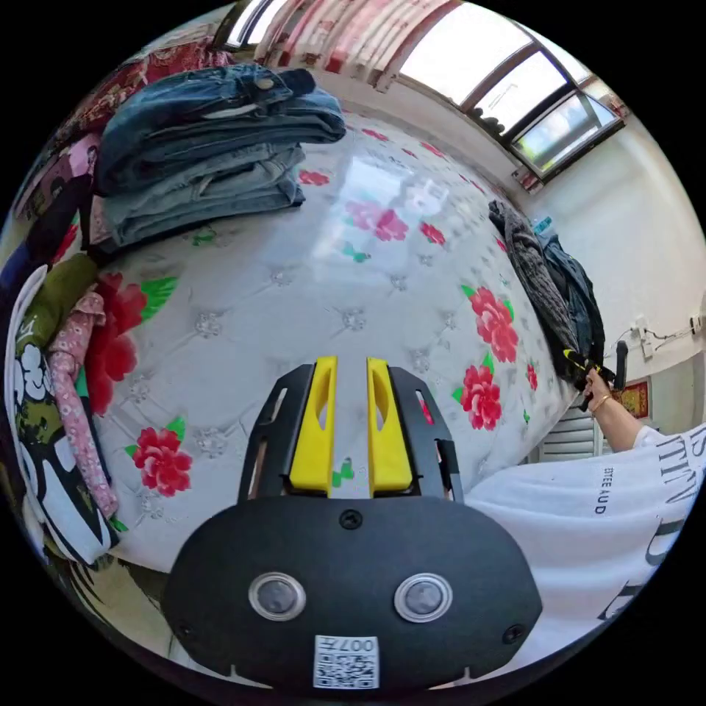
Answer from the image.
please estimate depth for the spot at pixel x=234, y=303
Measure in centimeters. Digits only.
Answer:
23.0
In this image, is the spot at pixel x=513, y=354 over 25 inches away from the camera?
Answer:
No.
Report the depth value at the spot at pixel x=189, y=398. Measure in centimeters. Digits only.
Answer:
18.3
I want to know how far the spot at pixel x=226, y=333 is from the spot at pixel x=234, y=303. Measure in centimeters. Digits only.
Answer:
4.1
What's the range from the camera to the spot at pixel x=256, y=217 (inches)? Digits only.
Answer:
10.7
